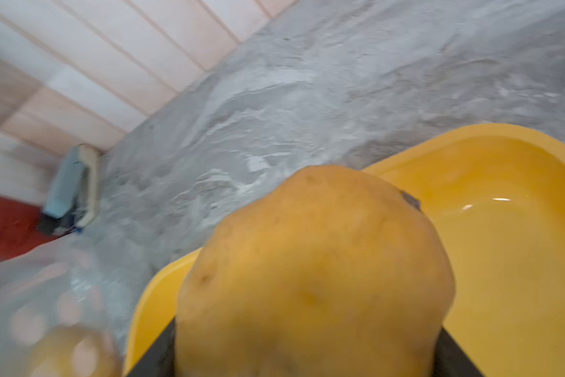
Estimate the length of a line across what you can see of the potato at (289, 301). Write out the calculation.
True size ~ 6.5 cm
Edges: (176, 301), (453, 301)
Size in the image = 453 - 176 = 277 px
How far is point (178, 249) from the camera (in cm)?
39.8
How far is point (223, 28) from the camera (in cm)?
48.7
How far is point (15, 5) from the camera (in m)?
0.416
